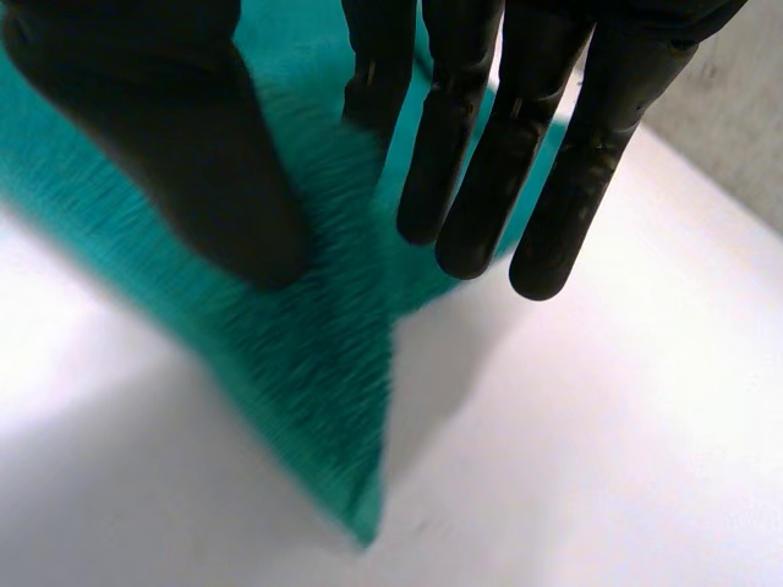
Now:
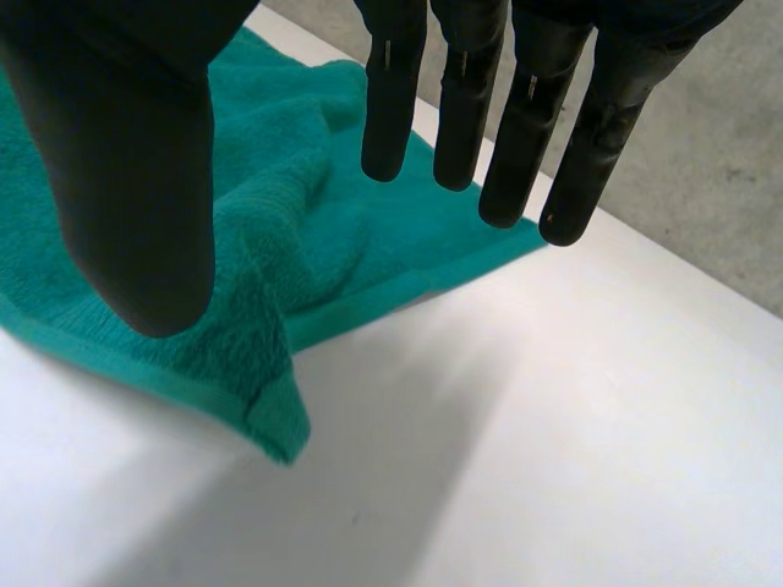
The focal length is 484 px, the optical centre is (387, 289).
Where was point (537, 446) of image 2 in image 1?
[640, 478]
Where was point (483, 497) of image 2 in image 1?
[571, 530]
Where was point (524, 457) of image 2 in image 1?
[623, 489]
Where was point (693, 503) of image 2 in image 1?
out of view
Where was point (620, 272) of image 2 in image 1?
[749, 280]
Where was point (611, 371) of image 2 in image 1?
[734, 399]
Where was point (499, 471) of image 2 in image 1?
[593, 501]
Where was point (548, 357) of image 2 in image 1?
[662, 369]
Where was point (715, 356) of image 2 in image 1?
out of view
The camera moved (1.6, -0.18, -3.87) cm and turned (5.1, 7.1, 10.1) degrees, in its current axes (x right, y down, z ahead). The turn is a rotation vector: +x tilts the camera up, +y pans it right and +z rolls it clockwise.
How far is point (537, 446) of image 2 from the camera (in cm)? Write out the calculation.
Same point in image 1: (640, 478)
Lens distortion: small
Corrected for the turn = (640, 478) rotated by (-5.1, -7.1, -10.1) degrees = (607, 475)
Shift in x = 607 - 537 = 70 px
Pixels from centre = 607 - 387 = 220 px
Depth = (focal length × move right - pixels from centre × move ahead) / shift = (484 × 1.6 - 220 × (-3.87)) / 70 = (774.4 - (-851.4)) / 70 = 1625.8 / 70 = 23.2 cm
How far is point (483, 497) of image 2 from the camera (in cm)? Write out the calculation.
Same point in image 1: (571, 530)
Lens distortion: small
Corrected for the turn = (571, 530) rotated by (-5.1, -7.1, -10.1) degrees = (555, 542)
Shift in x = 555 - 483 = 72 px
Pixels from centre = 555 - 387 = 168 px
Depth = (focal length × move right - pixels from centre × move ahead) / shift = (484 × 1.6 - 168 × (-3.87)) / 72 = (774.4 - (-650.16)) / 72 = 1424.56 / 72 = 19.8 cm
